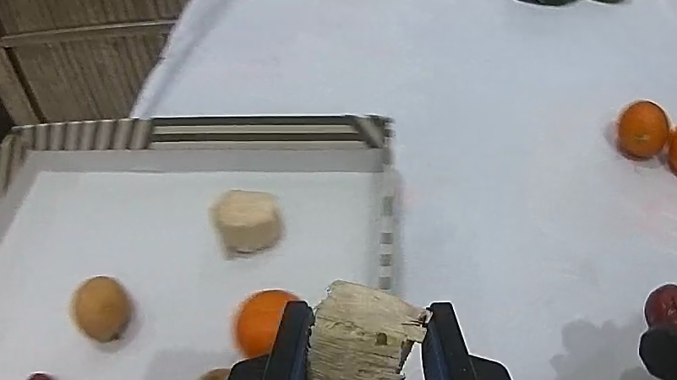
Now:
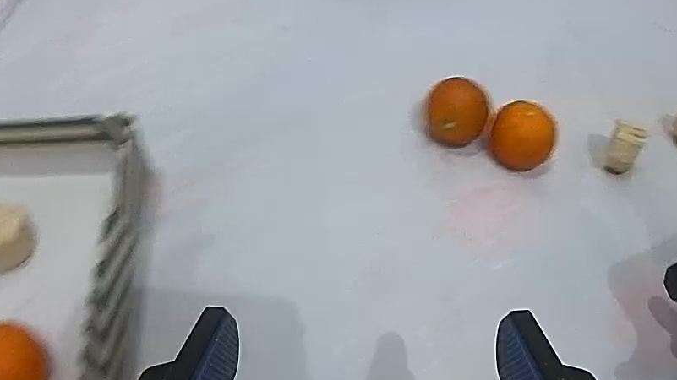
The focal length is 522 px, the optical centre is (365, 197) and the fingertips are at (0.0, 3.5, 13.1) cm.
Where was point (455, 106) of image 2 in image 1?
[646, 124]
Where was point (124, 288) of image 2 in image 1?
[398, 263]
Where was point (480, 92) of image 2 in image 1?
[662, 113]
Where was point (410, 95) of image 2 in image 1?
[599, 117]
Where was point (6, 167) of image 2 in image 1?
[243, 160]
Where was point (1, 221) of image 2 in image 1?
[253, 205]
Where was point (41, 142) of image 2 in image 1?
[289, 136]
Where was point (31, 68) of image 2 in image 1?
[244, 81]
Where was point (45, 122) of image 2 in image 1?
[295, 118]
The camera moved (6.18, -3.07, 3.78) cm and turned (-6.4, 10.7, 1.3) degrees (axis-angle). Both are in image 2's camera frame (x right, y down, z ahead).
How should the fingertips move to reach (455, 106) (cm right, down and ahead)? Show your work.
Same point in image 1: (646, 124)
Lens distortion: too large to triangulate
Depth by eye ≈ 23.7 cm
Right of the camera = (x - centre x) × depth / focal length = (455 - 365) × 23.7 / 522 = 4.1 cm
Down from the camera = (y - centre y) × depth / focal length = (106 - 197) × 23.7 / 522 = -4.1 cm
From the fingertips = (right, down, depth) - fingertips = (4.1, -4.1, 23.7) - (0.0, 3.5, 13.1) = (4.1, -7.6, 10.6) cm
Between the fingers? no
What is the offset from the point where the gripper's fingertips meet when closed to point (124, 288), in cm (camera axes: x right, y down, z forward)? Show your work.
Same point in image 1: (398, 263)
Lens distortion: too large to triangulate
Depth by eye ≈ 18.6 cm
Right of the camera ≈ -9.4 cm
Down from the camera ≈ 3.6 cm
From the fingertips = (right, down, depth) - fingertips = (-9.4, 3.6, 18.6) - (0.0, 3.5, 13.1) = (-9.4, 0.1, 5.5) cm
Between the fingers? no
